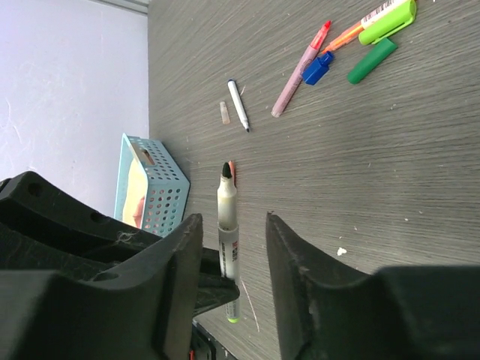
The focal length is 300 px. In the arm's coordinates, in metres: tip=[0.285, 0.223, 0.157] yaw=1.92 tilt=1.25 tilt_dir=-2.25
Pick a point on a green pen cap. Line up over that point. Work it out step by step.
Green pen cap: pixel (400, 16)
Spot straight below the gripper: (390, 213)
Error right in the picture ≈ 0.024 m
Error up in the picture ≈ 0.140 m
Picture right, in the arm's axes = (cos(yaw), sin(yaw)) = (cos(1.92), sin(1.92)) = (-0.342, 0.940)
Picture up, in the arm's axes = (-sin(yaw), cos(yaw)) = (-0.940, -0.342)
Move = error right × picture right + error up × picture up = 0.024 × (-0.342, 0.940) + 0.140 × (-0.940, -0.342) = (-0.140, -0.025) m
Target = tip + move = (0.285, 0.223) + (-0.140, -0.025) = (0.145, 0.198) m
Distance to move = √((-0.140)² + (-0.025)²) = 0.142 m
Lined up to begin with (within 0.02 m)? 0.142 ≥ 0.02, so no
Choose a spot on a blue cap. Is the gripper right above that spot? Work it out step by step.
Blue cap: pixel (317, 69)
Spot straight below the gripper: (390, 213)
Error right in the picture ≈ -0.052 m
Error up in the picture ≈ 0.131 m
Picture right, in the arm's axes = (cos(yaw), sin(yaw)) = (cos(1.92), sin(1.92)) = (-0.342, 0.940)
Picture up, in the arm's axes = (-sin(yaw), cos(yaw)) = (-0.940, -0.342)
Move = error right × picture right + error up × picture up = -0.052 × (-0.342, 0.940) + 0.131 × (-0.940, -0.342) = (-0.105, -0.094) m
Target = tip + move = (0.285, 0.223) + (-0.105, -0.094) = (0.180, 0.129) m
Distance to move = √((-0.105)² + (-0.094)²) = 0.141 m
Lined up (within 0.02 m)? 0.141 ≥ 0.02, so no
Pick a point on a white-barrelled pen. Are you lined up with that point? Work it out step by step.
White-barrelled pen: pixel (232, 85)
Spot straight below the gripper: (390, 213)
Error right in the picture ≈ -0.203 m
Error up in the picture ≈ 0.168 m
Picture right, in the arm's axes = (cos(yaw), sin(yaw)) = (cos(1.92), sin(1.92)) = (-0.342, 0.940)
Picture up, in the arm's axes = (-sin(yaw), cos(yaw)) = (-0.940, -0.342)
Move = error right × picture right + error up × picture up = -0.203 × (-0.342, 0.940) + 0.168 × (-0.940, -0.342) = (-0.088, -0.248) m
Target = tip + move = (0.285, 0.223) + (-0.088, -0.248) = (0.197, -0.025) m
Distance to move = √((-0.088)² + (-0.248)²) = 0.263 m
Lined up (within 0.02 m)? 0.263 ≥ 0.02, so no
